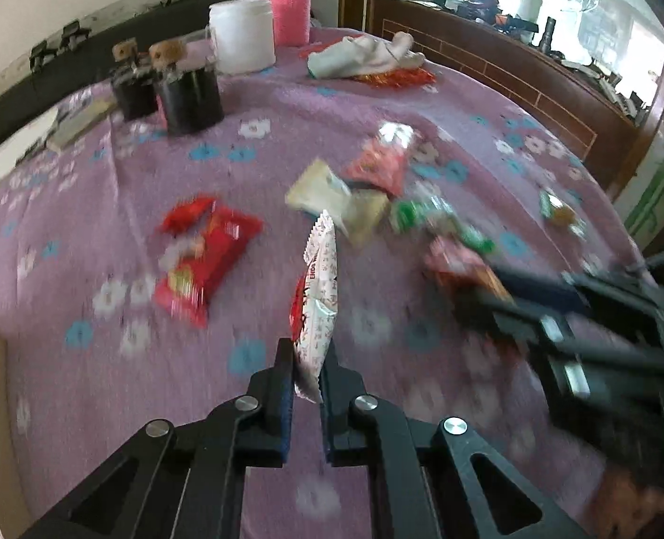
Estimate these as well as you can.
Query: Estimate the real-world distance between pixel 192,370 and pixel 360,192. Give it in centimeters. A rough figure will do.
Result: 13
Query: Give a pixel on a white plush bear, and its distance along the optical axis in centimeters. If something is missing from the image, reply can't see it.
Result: can't see it
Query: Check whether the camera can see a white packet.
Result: Yes.
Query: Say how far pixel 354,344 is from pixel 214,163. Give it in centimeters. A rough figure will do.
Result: 16
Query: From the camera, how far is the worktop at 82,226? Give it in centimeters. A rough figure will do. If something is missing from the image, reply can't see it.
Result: 16
